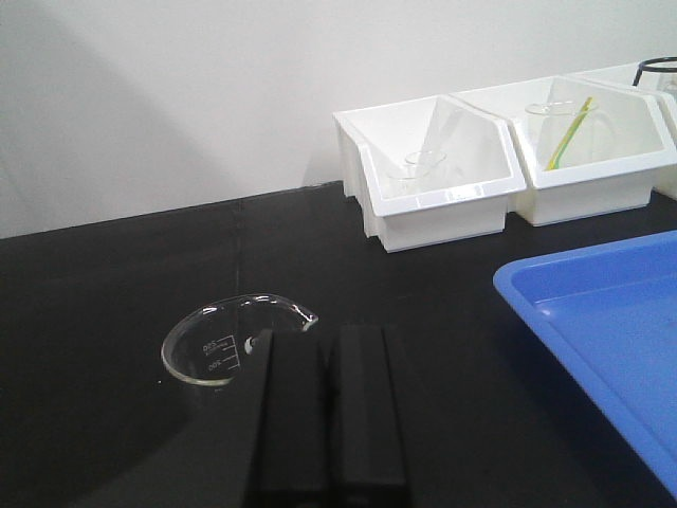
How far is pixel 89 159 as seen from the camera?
728 mm

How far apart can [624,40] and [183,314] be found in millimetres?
728

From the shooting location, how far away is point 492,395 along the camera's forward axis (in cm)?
34.8

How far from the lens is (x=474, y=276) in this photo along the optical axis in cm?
48.7

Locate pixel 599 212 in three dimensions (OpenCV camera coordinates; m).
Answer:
(0.284, -0.023, 0.563)

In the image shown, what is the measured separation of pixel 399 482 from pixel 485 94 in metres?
0.704

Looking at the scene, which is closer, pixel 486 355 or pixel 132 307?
pixel 486 355

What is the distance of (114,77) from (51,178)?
171mm

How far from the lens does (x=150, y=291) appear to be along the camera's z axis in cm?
54.4

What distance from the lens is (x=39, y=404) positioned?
1.319 feet

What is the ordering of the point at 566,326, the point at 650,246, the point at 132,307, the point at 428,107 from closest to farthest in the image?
the point at 566,326 → the point at 650,246 → the point at 132,307 → the point at 428,107

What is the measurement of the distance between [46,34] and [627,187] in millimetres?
710

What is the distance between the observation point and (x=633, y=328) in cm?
38.9

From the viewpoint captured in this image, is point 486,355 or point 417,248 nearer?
point 486,355

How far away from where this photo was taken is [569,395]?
13.36 inches

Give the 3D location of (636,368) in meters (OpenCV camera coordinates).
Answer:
(0.202, 0.090, 0.352)

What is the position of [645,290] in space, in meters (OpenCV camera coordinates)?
(0.253, 0.046, 0.427)

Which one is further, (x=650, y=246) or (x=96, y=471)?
(x=650, y=246)

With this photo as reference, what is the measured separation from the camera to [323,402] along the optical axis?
88 mm

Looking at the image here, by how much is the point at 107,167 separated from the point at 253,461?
74.4cm

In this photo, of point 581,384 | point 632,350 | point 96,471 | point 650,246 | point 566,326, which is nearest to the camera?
point 581,384

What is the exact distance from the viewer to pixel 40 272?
2.052ft

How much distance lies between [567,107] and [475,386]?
0.464 meters
